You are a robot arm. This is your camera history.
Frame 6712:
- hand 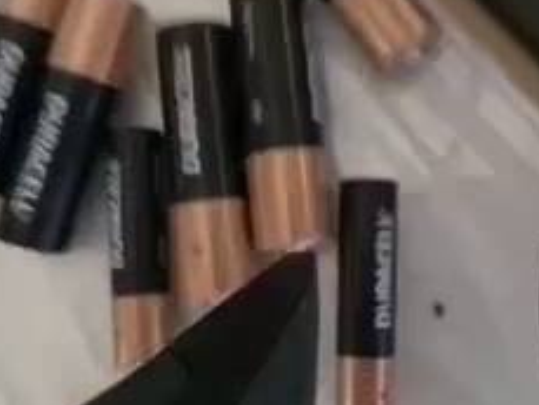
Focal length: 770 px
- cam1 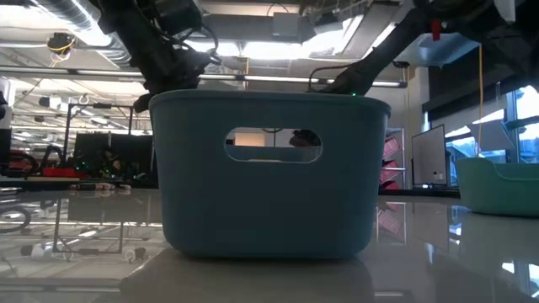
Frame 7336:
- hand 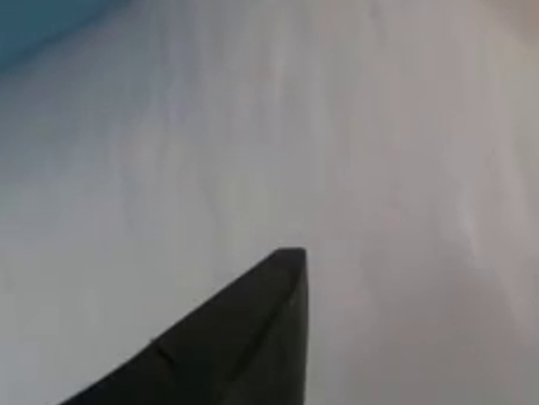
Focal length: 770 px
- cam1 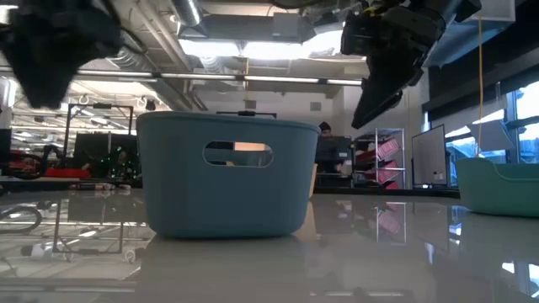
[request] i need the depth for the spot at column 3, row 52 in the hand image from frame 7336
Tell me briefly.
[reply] Somewhere near 23.2 centimetres.
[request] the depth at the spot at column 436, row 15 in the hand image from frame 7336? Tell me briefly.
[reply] About 22.1 centimetres from the camera.
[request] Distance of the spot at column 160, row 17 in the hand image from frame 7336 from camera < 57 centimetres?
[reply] Yes
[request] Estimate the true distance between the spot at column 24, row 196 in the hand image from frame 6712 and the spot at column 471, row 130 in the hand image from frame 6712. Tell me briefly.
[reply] Straight line: 8.2 centimetres.
